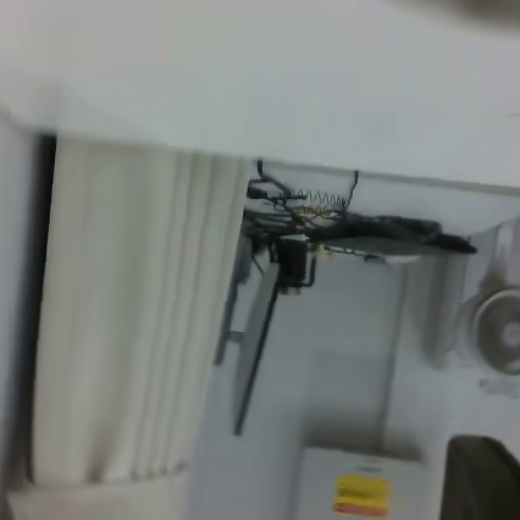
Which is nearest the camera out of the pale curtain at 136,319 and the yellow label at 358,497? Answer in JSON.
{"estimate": "pale curtain"}
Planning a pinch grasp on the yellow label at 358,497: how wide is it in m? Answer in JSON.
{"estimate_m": 0.16}
